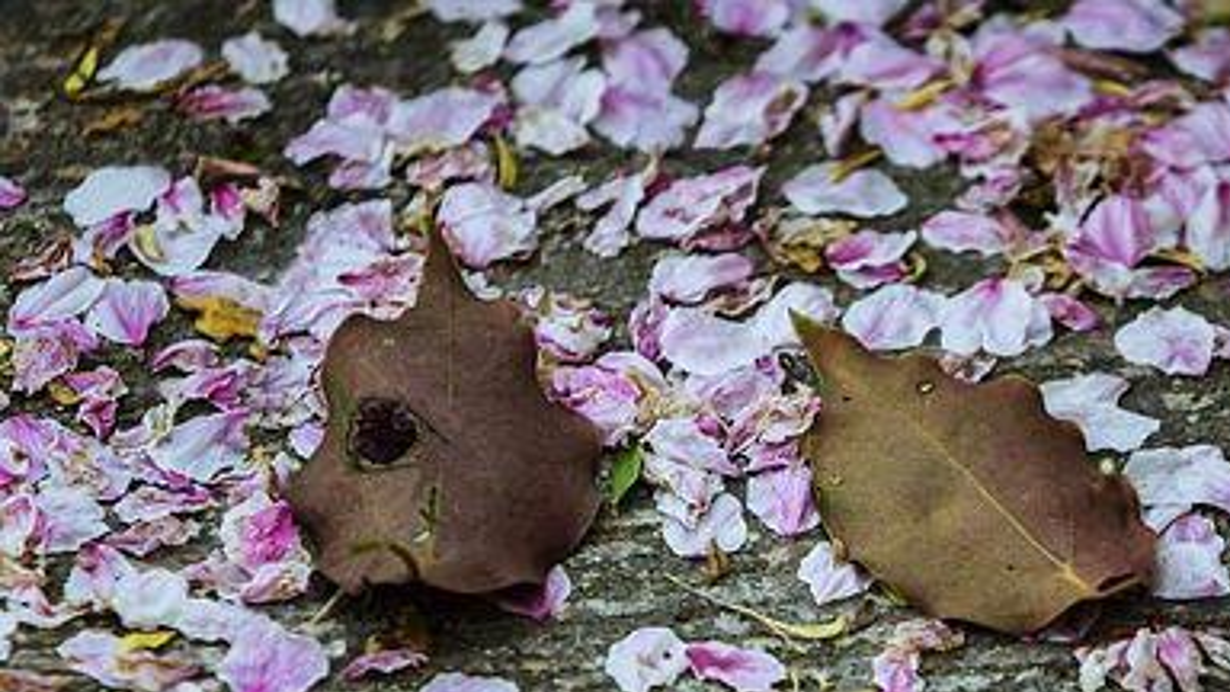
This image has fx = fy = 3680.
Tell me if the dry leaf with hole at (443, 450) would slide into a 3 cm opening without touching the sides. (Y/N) N.
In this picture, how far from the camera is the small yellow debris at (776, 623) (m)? Around 0.494 m.
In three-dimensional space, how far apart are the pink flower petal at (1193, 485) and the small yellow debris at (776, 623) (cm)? Just about 6.3 cm.
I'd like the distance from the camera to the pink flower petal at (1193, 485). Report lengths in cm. The depth is 51.0 cm.
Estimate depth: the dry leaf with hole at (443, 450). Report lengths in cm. Depth: 49.6 cm.
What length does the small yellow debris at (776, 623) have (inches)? I'd say 1.0 in.
